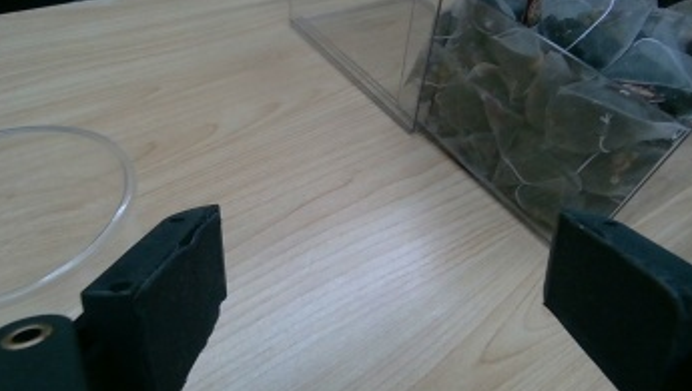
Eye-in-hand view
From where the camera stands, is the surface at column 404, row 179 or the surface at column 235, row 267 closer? Comparing how far the surface at column 404, row 179 and the surface at column 235, row 267 are from the camera, the nearer is the surface at column 235, row 267.
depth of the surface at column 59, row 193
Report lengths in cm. In camera coordinates, the surface at column 59, row 193 has a depth of 24.9 cm.
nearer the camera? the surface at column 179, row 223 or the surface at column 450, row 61 Between the surface at column 179, row 223 and the surface at column 450, row 61, the lens is nearest to the surface at column 179, row 223.
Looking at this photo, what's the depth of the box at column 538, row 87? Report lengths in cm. The image puts the box at column 538, row 87 at a depth of 22.0 cm.
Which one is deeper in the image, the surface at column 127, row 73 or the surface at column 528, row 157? Of the surface at column 528, row 157 and the surface at column 127, row 73, the more remote from the camera is the surface at column 127, row 73.
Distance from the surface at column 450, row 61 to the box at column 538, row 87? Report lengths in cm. The estimated distance from the surface at column 450, row 61 to the box at column 538, row 87 is 6.2 cm.
